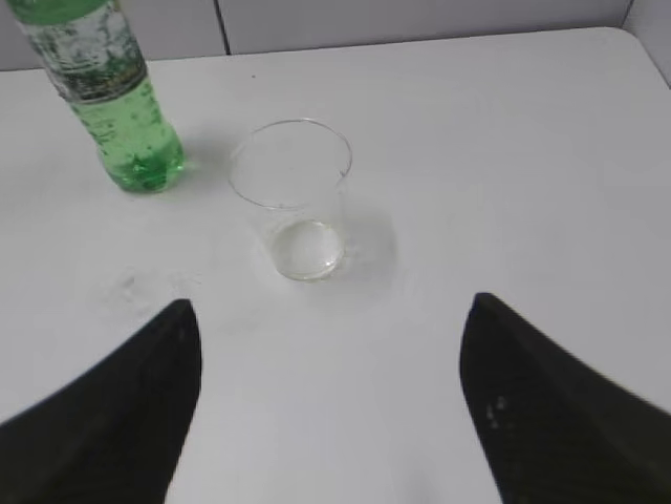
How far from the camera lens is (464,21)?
492 mm

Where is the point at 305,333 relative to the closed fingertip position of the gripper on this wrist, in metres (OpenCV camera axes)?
(-0.019, 0.039, 0.208)

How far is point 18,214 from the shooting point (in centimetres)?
40.1

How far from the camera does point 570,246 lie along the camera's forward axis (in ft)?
1.168

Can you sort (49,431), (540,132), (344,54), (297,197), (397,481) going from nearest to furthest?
(49,431)
(397,481)
(297,197)
(540,132)
(344,54)

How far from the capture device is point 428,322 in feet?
1.077

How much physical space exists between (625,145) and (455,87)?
0.145 meters

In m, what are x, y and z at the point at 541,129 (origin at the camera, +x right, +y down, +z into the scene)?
(0.166, -0.084, 0.423)

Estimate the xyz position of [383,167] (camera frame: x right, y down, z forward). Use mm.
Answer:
(36, -52, 409)

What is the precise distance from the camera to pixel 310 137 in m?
0.326

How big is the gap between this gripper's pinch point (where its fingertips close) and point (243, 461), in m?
0.200

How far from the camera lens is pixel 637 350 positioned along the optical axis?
0.311m

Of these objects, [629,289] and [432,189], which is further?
[432,189]

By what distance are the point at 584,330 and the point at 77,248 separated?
13.84 inches

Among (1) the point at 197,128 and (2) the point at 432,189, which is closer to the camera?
(2) the point at 432,189

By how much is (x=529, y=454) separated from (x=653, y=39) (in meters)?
0.499

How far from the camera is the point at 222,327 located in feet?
1.098

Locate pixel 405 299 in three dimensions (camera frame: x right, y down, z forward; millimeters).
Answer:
(44, 44, 339)

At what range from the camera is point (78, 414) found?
2.85 inches

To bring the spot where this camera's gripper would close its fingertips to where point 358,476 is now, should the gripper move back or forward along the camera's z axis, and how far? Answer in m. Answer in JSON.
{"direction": "forward", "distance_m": 0.157}

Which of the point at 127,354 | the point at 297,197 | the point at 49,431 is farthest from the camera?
the point at 297,197

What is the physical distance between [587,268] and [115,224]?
1.110 feet

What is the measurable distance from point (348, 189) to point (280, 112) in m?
0.109

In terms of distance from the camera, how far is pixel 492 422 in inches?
4.17

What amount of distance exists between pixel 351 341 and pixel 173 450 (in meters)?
0.226

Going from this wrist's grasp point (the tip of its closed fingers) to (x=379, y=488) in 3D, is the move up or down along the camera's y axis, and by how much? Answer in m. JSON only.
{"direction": "down", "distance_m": 0.110}

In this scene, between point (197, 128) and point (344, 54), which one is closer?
point (197, 128)
